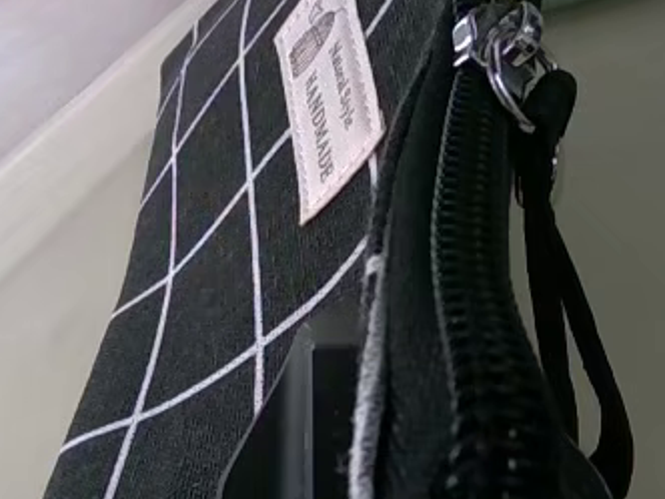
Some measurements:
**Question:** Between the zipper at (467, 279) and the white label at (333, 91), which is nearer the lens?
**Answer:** That would be the zipper.

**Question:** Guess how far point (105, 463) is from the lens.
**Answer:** Maybe 14.0 centimetres.

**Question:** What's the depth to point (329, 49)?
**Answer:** Looks like 16.2 centimetres.

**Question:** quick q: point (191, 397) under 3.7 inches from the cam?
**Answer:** no

